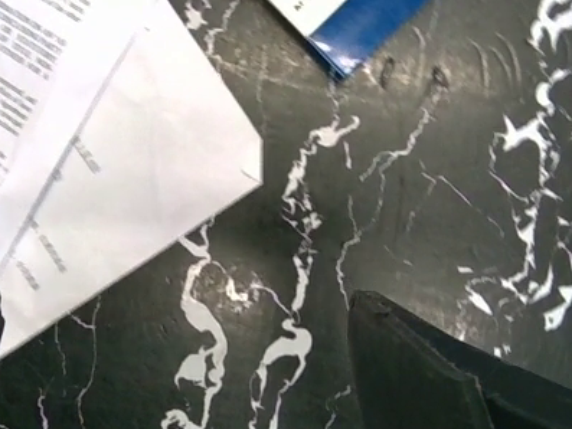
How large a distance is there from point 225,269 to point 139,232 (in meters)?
0.045

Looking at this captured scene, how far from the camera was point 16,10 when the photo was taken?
284mm

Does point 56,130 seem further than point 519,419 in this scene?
Yes

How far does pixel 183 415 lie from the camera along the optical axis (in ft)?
0.997

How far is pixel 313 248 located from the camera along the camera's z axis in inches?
11.58

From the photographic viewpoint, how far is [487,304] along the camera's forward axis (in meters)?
0.295

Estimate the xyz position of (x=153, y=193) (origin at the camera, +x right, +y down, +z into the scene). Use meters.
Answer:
(-0.063, -0.010, 0.292)

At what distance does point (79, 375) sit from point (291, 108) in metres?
0.167

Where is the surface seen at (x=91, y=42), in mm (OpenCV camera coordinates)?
(-91, -81, 285)

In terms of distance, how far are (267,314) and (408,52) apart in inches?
5.28

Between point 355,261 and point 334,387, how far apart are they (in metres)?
0.062

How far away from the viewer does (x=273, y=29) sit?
0.284 m

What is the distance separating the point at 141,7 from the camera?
11.15 inches

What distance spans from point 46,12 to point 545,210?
0.800 feet

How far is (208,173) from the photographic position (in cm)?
29.0

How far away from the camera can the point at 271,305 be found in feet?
0.976

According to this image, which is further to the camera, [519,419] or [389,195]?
[389,195]

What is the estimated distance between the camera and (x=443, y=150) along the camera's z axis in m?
0.288

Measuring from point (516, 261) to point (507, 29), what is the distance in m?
0.101

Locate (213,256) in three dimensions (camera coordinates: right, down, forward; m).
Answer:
(-0.035, 0.020, 0.295)
